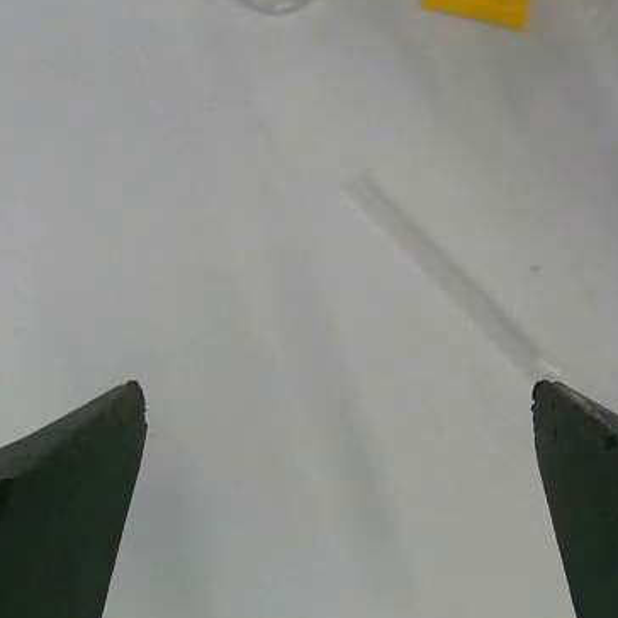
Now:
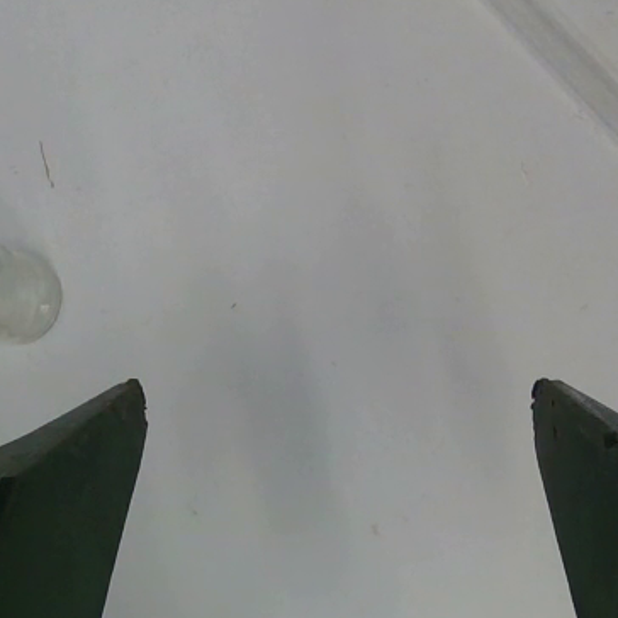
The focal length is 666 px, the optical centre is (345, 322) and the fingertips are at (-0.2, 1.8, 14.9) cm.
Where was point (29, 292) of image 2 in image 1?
out of view
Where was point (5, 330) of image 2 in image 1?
out of view
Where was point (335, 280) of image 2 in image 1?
[240, 414]
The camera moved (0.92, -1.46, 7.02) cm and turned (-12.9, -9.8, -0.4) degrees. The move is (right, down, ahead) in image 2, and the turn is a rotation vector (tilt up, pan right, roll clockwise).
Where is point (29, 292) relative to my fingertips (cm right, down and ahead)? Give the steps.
Same point in image 1: out of view, so can't triangulate
Estimated depth ≈ 30.1 cm
Right of the camera = (x - centre x) × depth / focal length = (29 - 345) × 30.1 / 666 = -14.3 cm
Down from the camera = (y - centre y) × depth / focal length = (292 - 322) × 30.1 / 666 = -1.4 cm
Offset = (right, down, depth) - fingertips = (-14.3, -1.4, 30.1) - (-0.2, 1.8, 14.9) = (-14.1, -3.2, 15.2) cm
Would closing now pinch that exact spot? no
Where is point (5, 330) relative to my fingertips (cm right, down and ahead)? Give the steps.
Same point in image 1: out of view, so can't triangulate
Estimated depth ≈ 30.0 cm
Right of the camera = (x - centre x) × depth / focal length = (5 - 345) × 30.0 / 666 = -15.3 cm
Down from the camera = (y - centre y) × depth / focal length = (330 - 322) × 30.0 / 666 = 0.4 cm
Offset = (right, down, depth) - fingertips = (-15.3, 0.4, 30.0) - (-0.2, 1.8, 14.9) = (-15.1, -1.4, 15.1) cm
Would closing now pinch that exact spot? no
